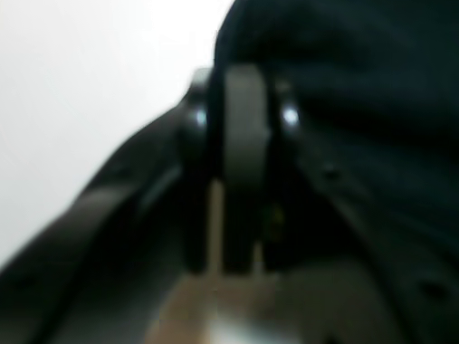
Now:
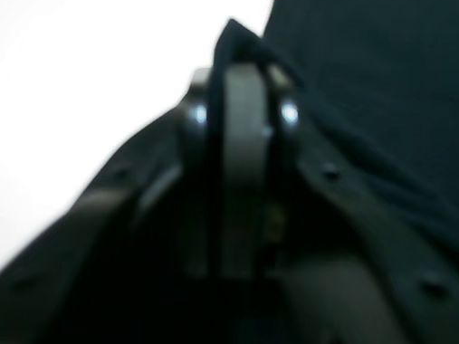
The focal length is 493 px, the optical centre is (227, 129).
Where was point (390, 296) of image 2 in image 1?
on the gripper
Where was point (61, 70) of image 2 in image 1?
out of view
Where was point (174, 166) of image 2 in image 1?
on the gripper
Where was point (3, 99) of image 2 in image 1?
out of view
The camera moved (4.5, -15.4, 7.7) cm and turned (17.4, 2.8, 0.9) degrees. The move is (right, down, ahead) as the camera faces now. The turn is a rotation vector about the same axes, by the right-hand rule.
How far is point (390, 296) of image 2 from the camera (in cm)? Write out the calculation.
In image 1: it moves with the camera, so can't triangulate
Estimated depth ≈ 6.2 cm
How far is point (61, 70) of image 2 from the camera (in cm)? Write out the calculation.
In image 1: out of view, so can't triangulate
Estimated depth ≈ 26.1 cm
